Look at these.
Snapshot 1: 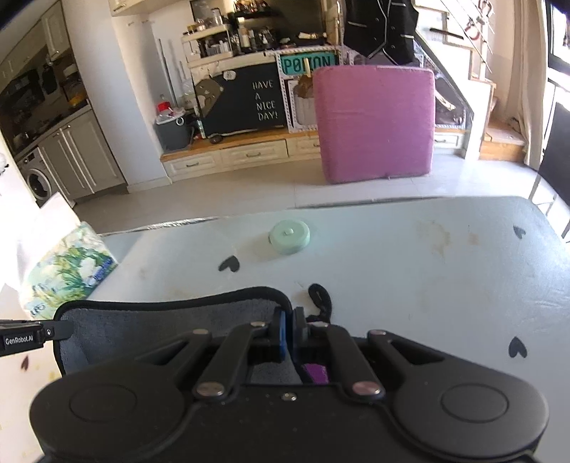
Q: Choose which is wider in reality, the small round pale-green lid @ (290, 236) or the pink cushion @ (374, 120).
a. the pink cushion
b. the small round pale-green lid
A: a
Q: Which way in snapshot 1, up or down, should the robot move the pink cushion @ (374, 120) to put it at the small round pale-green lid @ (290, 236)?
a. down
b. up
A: a
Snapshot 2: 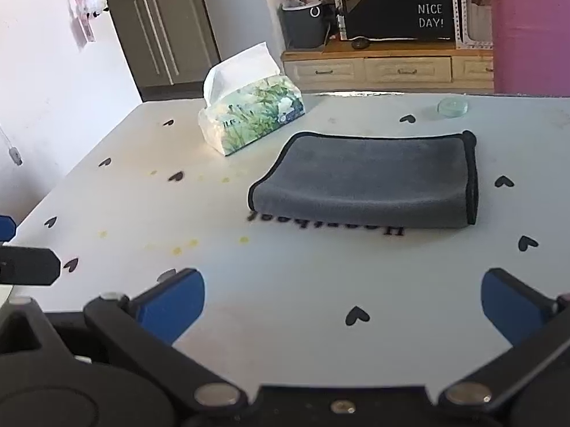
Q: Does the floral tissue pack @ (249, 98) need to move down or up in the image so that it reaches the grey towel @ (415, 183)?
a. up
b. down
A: b
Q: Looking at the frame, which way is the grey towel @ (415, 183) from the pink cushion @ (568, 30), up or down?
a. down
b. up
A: a
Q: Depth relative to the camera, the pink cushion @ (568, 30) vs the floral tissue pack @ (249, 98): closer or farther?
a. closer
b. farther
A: b
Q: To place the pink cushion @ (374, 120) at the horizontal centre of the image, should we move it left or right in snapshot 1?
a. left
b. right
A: a
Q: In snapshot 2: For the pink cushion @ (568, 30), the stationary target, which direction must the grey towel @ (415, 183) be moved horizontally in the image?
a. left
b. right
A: b
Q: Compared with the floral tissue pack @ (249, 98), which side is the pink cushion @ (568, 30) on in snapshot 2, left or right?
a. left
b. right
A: b
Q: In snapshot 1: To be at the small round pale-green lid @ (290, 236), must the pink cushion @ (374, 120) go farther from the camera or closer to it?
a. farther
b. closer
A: b
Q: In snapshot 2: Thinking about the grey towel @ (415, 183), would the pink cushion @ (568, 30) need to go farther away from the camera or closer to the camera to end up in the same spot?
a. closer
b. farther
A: a
